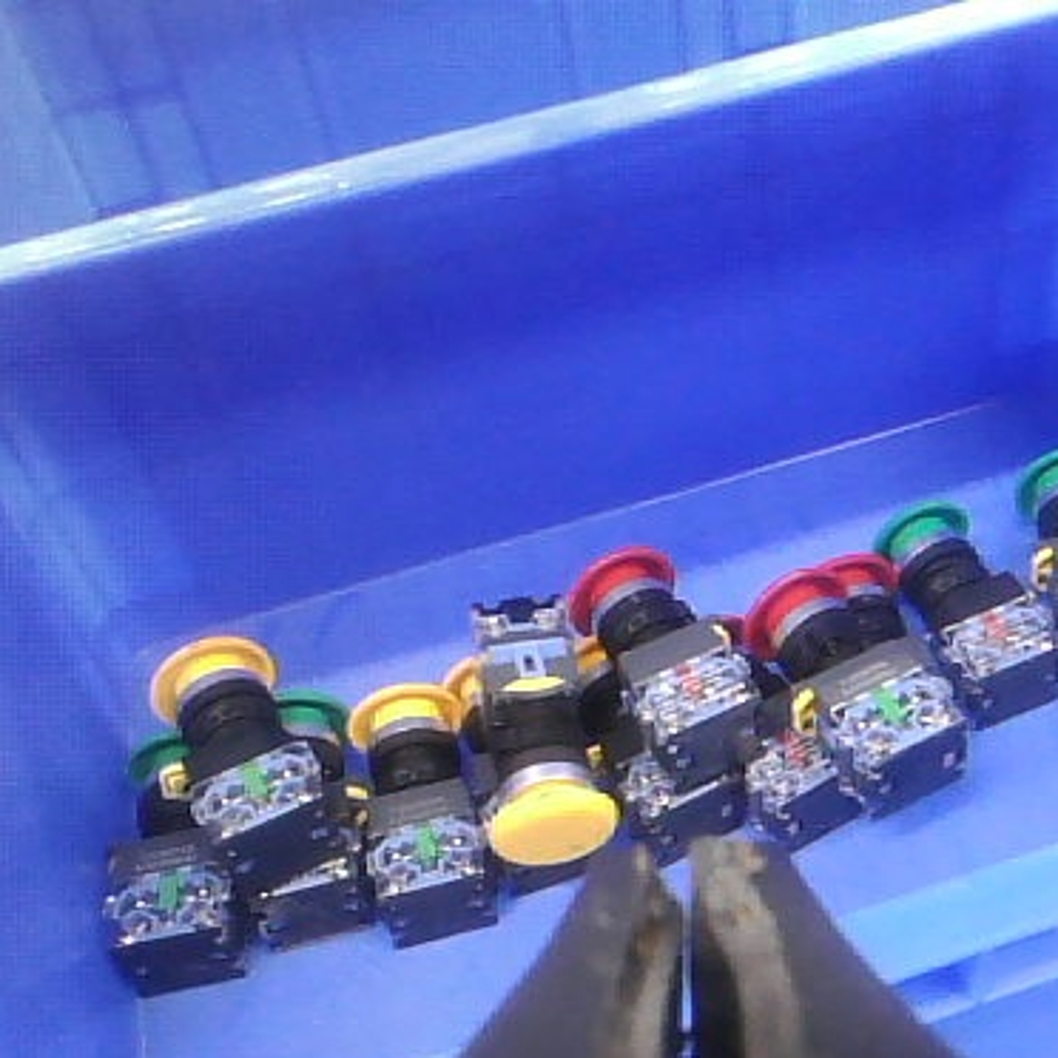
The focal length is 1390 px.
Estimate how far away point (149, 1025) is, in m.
0.419
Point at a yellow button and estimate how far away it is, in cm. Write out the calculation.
Pixel: (558, 817)
Edges: (492, 842), (613, 802)
Apparent size = sqrt((613 - 492)^2 + (842 - 802)^2) = 127 px
True size: about 3.7 cm
Distance = focal length * true size / apparent size = 1390 * 3.7 / 127 = 40.5 cm
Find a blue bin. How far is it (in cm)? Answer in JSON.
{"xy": [718, 314], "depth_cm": 50.7}
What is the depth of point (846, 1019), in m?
0.088
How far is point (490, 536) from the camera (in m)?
0.545
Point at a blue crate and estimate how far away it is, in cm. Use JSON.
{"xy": [61, 115], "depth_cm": 68.9}
